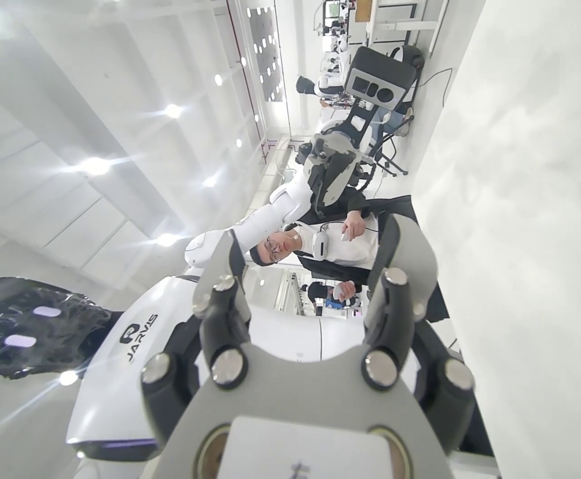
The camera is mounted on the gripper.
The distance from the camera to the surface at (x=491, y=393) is 24.9 centimetres.
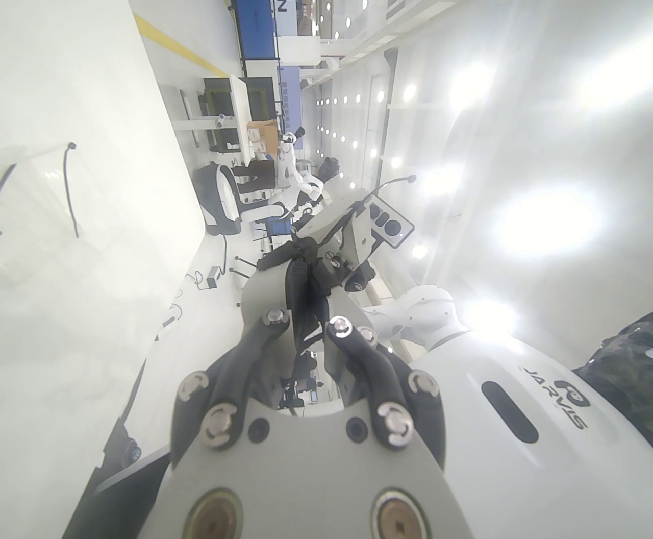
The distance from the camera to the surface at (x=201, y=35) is 294.3 centimetres.
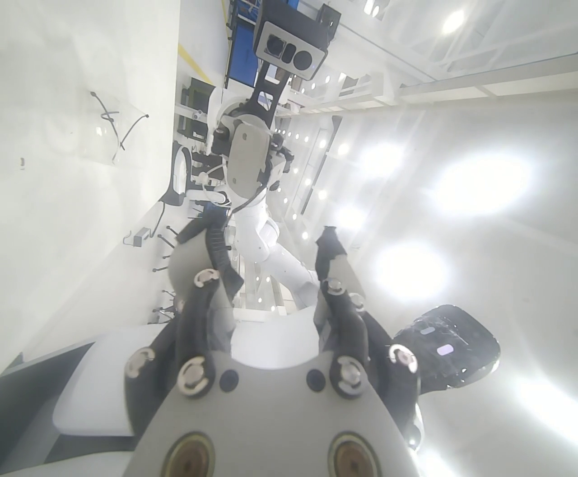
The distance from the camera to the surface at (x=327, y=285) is 9.1 centimetres.
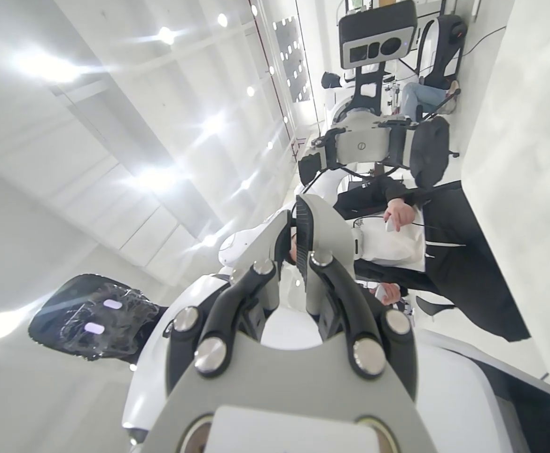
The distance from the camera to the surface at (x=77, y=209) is 280.7 centimetres.
